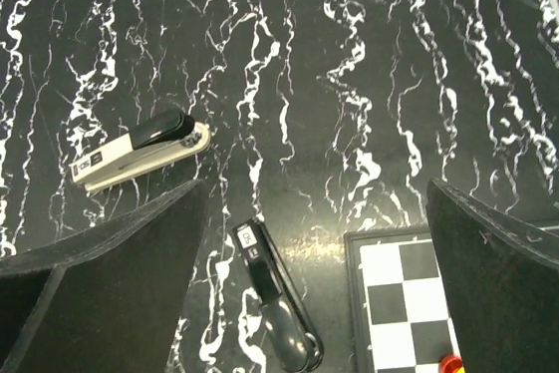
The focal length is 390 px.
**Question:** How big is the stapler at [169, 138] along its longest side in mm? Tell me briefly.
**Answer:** Best guess, 150 mm.

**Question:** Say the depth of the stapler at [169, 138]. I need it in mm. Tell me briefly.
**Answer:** Close to 415 mm.

